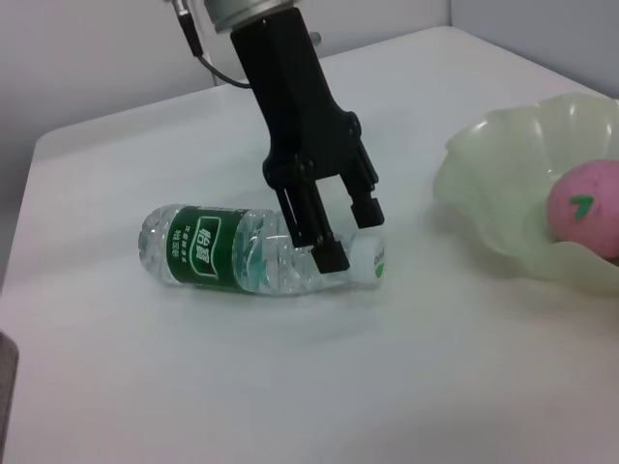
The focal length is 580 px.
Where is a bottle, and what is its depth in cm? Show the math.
Location: (256, 249)
Endpoints: (138, 241), (384, 262)
Size in the image = sqrt((384 - 138)**2 + (262 - 241)**2) = 247 px
Real size ~ 18.2 cm
Depth = focal length * real size / size in the image = 580 * 18.2 / 247 = 42.7 cm
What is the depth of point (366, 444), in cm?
31.5
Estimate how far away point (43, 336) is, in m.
0.432
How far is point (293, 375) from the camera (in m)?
0.361
